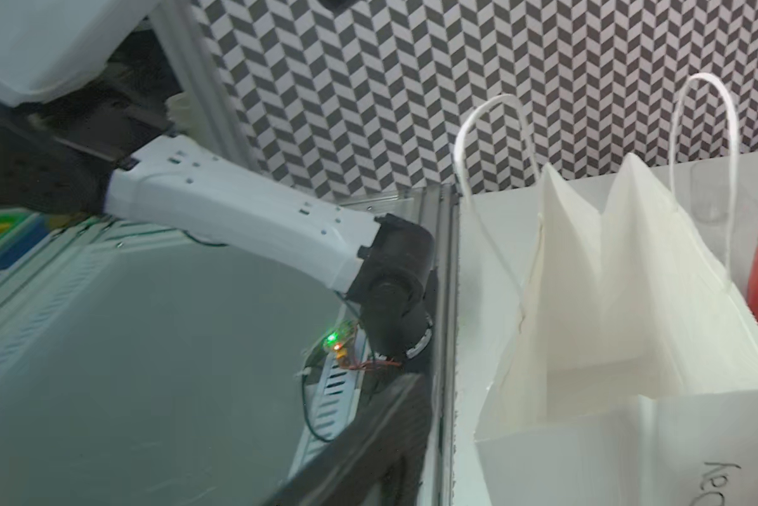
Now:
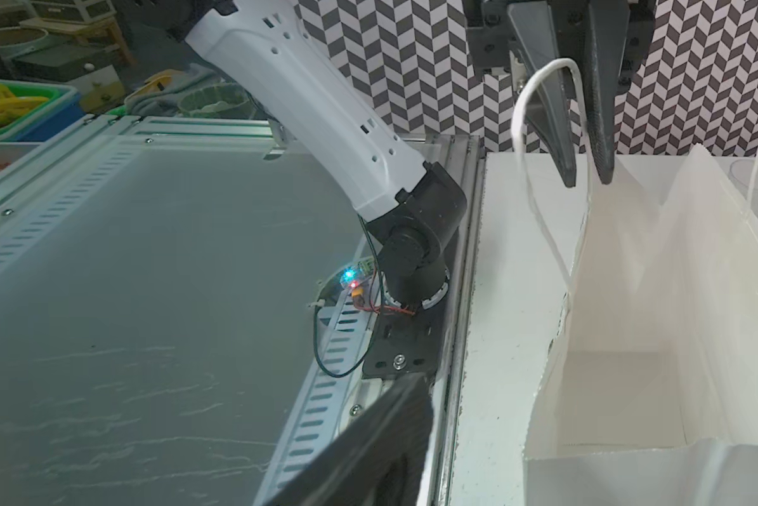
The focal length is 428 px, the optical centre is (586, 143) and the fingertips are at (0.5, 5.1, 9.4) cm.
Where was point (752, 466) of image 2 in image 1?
[685, 413]
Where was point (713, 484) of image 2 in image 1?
[652, 436]
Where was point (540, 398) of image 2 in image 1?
[494, 392]
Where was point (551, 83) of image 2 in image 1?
[492, 122]
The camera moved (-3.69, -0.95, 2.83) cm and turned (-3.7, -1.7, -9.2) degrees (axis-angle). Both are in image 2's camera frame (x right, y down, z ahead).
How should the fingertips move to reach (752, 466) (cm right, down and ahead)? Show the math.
Match in image 1: (685, 413)
Lens distortion: small
With the camera's turn undone = (685, 413) rotated by (3.7, 1.7, 9.2) degrees = (653, 390)
Parallax in x = 653 - 752 = -99 px
Pixels from centre = 653 - 586 = 67 px
Depth = (focal length * move right - pixels from centre * move ahead) / parallax = (428 * (-3.69) - 67 * 2.83) / (-99) = (-1579.32 - 189.61) / (-99) = -1768.93 / (-99) = 17.9 cm
Right of the camera ~ 6.9 cm
Down from the camera ~ 12.6 cm
Offset = (right, down, depth) - fingertips = (6.9, 12.6, 17.9) - (0.5, 5.1, 9.4) = (6.4, 7.5, 8.5) cm
Would the fingertips close on that exact spot? no
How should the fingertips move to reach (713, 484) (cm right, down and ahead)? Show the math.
Match in image 1: (652, 436)
Lens distortion: small
With the camera's turn undone = (652, 436) rotated by (3.7, 1.7, 9.2) degrees = (618, 405)
Parallax in x = 618 - 713 = -95 px
Pixels from centre = 618 - 586 = 32 px
Depth = (focal length * move right - pixels from centre * move ahead) / parallax = (428 * (-3.69) - 32 * 2.83) / (-95) = (-1579.32 - 90.56) / (-95) = -1669.88 / (-95) = 17.6 cm
Right of the camera ~ 5.2 cm
Down from the camera ~ 13.1 cm
Offset = (right, down, depth) - fingertips = (5.2, 13.1, 17.6) - (0.5, 5.1, 9.4) = (4.7, 8.0, 8.2) cm
Would the fingertips close on that exact spot? no
